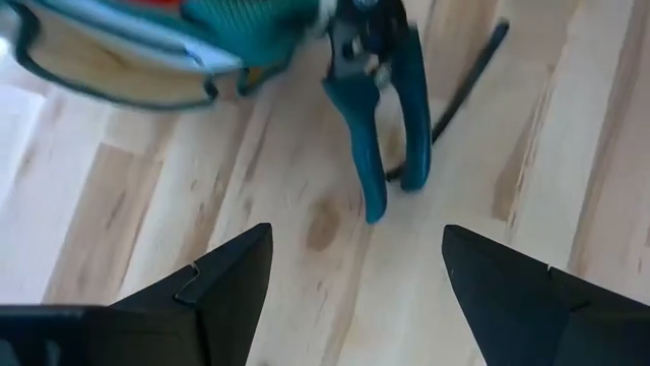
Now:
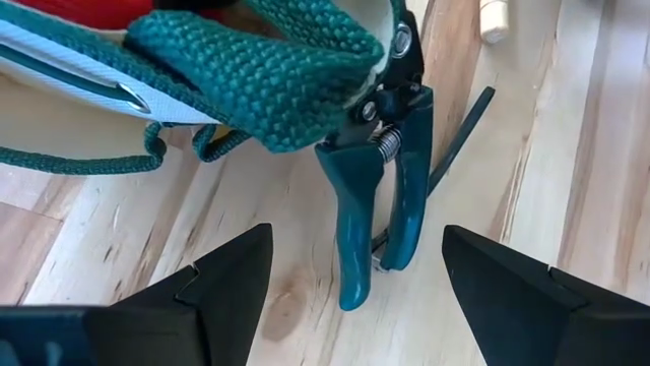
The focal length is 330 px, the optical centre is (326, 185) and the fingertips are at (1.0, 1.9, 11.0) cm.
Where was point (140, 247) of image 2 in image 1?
[213, 179]
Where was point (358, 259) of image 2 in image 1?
[373, 182]
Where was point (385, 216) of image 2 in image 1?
[405, 146]
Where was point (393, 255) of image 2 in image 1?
[410, 177]
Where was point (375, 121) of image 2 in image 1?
[365, 54]
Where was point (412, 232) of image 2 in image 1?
[423, 157]
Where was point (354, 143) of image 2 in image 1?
[349, 74]
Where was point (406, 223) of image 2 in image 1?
[416, 149]
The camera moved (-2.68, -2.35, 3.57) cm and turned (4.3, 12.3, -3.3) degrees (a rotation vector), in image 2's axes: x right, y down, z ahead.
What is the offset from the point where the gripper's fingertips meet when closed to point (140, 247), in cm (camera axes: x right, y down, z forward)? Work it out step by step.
Same point in image 1: (213, 179)
Lens distortion: small
With the camera's turn undone = (213, 179) rotated by (-4.3, -12.3, 3.3) degrees = (126, 195)
Disparity in y = 195 - 247 = -52 px
Pixels from centre = 195 - 185 = 10 px
Depth = (focal length · move down - pixels from centre · move ahead) / disparity = (330 · (-2.35) - 10 · 3.57) / (-52) = (-775.5 - 35.7) / (-52) = -811.2 / (-52) = 15.6 cm
Right of the camera = (x - centre x) · depth / focal length = (140 - 326) · 15.6 / 330 = -8.8 cm
Down from the camera = (y - centre y) · depth / focal length = (247 - 185) · 15.6 / 330 = 2.9 cm
Offset = (right, down, depth) - fingertips = (-8.8, 2.9, 15.6) - (1.0, 1.9, 11.0) = (-9.8, 1.0, 4.6) cm
Between the fingers? no
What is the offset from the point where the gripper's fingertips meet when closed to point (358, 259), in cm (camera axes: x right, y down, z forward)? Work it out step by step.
Same point in image 1: (373, 182)
Lens distortion: small
With the camera's turn undone = (373, 182) rotated by (-4.3, -12.3, 3.3) degrees = (301, 207)
Disparity in x = 301 - 358 = -57 px
Pixels from centre = 301 - 326 = -25 px
Depth = (focal length · move right - pixels from centre · move ahead) / disparity = (330 · (-2.68) - (-25) · 3.57) / (-57) = (-884.4 - (-89.25)) / (-57) = -795.15 / (-57) = 13.9 cm
Right of the camera = (x - centre x) · depth / focal length = (358 - 326) · 13.9 / 330 = 1.3 cm
Down from the camera = (y - centre y) · depth / focal length = (259 - 185) · 13.9 / 330 = 3.1 cm
Offset = (right, down, depth) - fingertips = (1.3, 3.1, 13.9) - (1.0, 1.9, 11.0) = (0.3, 1.2, 2.9) cm
Between the fingers? no
